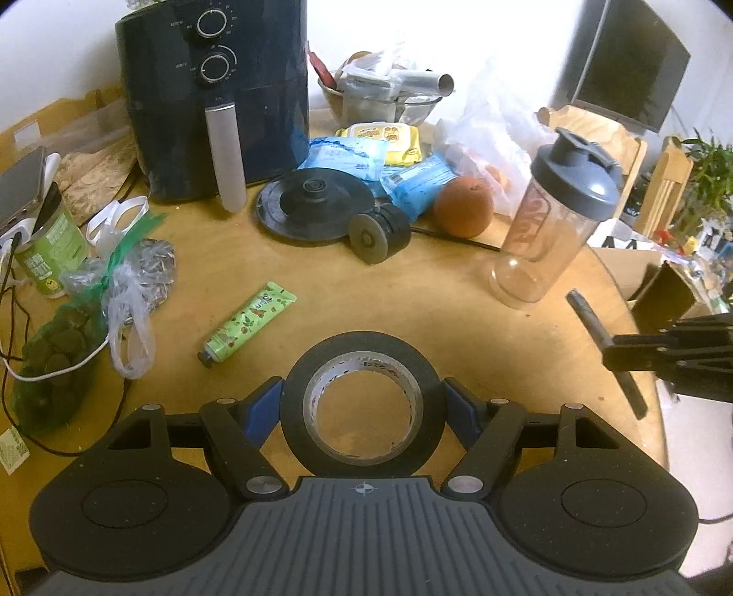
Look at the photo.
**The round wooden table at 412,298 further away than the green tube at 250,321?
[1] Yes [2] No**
1

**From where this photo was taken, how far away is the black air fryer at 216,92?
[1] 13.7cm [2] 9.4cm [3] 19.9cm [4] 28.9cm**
4

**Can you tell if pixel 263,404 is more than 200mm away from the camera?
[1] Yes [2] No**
2

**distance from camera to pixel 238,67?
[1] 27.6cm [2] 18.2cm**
1

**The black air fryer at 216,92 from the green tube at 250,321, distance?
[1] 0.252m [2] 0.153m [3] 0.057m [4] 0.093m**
1

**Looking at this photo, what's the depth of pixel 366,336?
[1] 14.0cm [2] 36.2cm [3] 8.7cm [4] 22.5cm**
1

